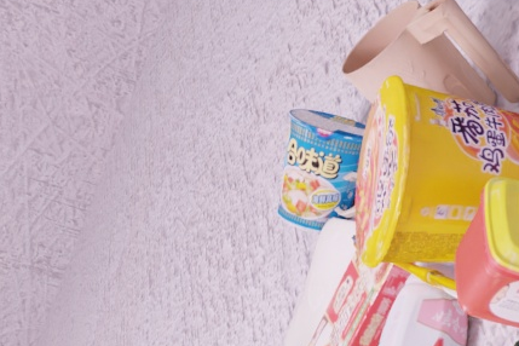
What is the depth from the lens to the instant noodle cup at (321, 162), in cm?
114.6
